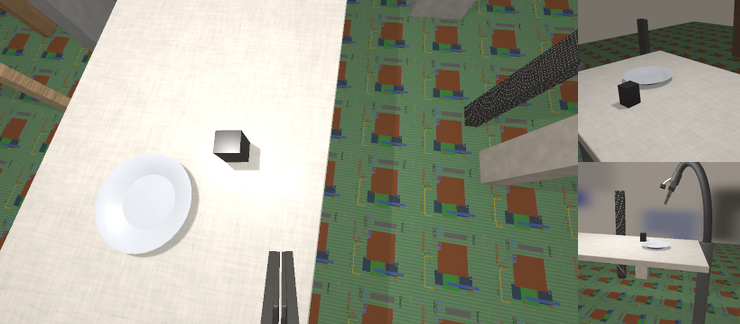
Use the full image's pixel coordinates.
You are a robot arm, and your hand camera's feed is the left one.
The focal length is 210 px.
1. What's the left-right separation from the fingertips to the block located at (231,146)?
8.1 cm to the left
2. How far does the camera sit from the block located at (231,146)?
34.0 cm
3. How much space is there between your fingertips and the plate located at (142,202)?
38.2 cm
